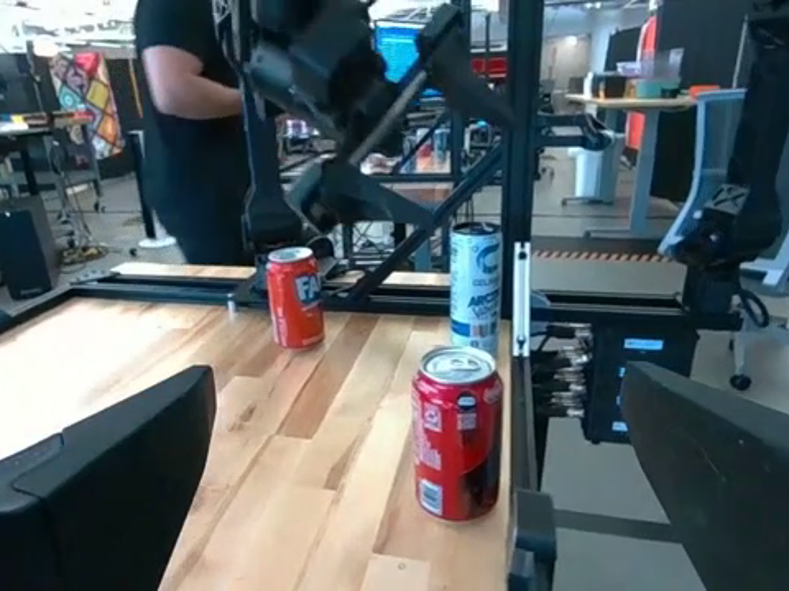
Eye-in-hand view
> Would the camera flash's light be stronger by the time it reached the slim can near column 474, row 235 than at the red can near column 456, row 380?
No.
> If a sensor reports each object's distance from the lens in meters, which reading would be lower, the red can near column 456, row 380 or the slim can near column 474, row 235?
The red can.
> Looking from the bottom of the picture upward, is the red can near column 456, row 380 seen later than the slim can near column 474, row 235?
No.
